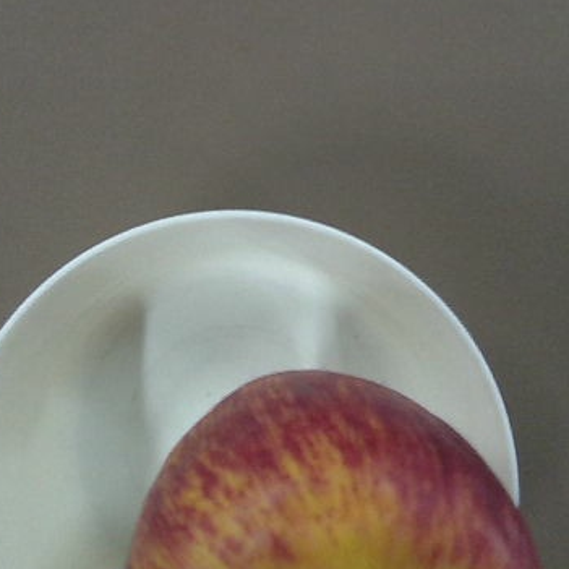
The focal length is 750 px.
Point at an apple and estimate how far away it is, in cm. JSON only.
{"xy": [316, 477], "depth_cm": 13.6}
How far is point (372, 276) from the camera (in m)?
0.176
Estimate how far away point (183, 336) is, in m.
0.205
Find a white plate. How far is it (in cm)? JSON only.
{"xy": [187, 307], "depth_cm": 20.4}
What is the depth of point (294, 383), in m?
0.153
